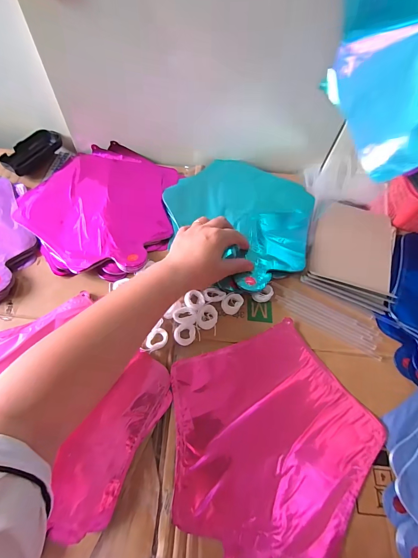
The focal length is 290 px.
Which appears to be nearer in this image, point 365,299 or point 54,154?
point 365,299

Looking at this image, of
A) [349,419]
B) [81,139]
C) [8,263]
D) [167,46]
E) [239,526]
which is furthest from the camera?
[167,46]

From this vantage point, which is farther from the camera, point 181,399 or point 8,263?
point 8,263

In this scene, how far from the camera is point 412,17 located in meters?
0.305

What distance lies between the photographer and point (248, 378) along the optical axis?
348 millimetres

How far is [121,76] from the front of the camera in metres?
0.567

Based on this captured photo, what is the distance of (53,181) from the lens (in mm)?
486

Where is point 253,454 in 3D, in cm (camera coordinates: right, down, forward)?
(4.9, 19.5, 31.7)

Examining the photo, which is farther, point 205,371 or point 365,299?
point 365,299

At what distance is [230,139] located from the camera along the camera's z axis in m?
0.692

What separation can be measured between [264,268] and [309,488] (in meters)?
0.265

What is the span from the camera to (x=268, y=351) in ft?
1.190

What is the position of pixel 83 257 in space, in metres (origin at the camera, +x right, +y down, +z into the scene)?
(-0.180, -0.030, 0.401)

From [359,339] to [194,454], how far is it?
25.0 centimetres

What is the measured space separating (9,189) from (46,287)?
212 millimetres

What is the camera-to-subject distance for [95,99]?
537 millimetres

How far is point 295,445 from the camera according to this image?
321mm

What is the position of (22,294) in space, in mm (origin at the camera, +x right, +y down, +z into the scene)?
(-262, 22, 386)

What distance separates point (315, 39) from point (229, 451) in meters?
0.763

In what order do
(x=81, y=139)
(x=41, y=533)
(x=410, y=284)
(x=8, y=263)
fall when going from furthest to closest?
(x=81, y=139) > (x=410, y=284) > (x=8, y=263) > (x=41, y=533)

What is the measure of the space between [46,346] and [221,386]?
0.204 m

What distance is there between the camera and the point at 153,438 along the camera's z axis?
31.6 centimetres

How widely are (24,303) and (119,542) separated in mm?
302
